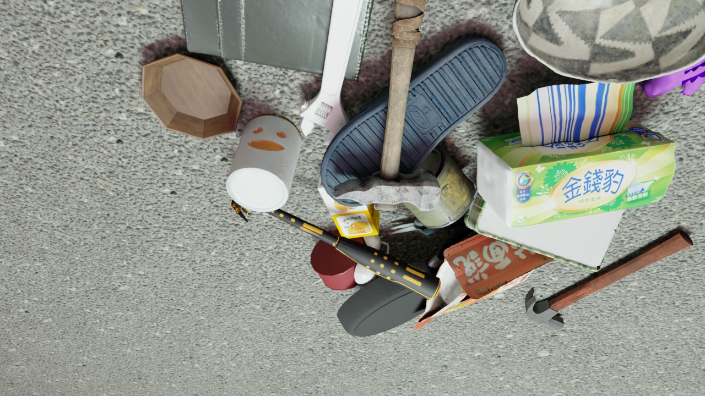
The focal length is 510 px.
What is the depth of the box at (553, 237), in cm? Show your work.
Opposite edges: (464, 221), (612, 240)
Physical size ≈ 20.4 cm
Apparent size = √((612 − 464)² + (240 − 221)²) = 149 px
Distance = focal length × physical size ÷ apparent size = 510 × 20.4 ÷ 149 = 69.8 cm
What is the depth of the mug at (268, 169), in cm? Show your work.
Opposite edges: (280, 116), (250, 210)
Physical size ≈ 13.1 cm
Apparent size = √((280 − 250)² + (210 − 116)²) = 99 px
Distance = focal length × physical size ÷ apparent size = 510 × 13.1 ÷ 99 = 67.5 cm
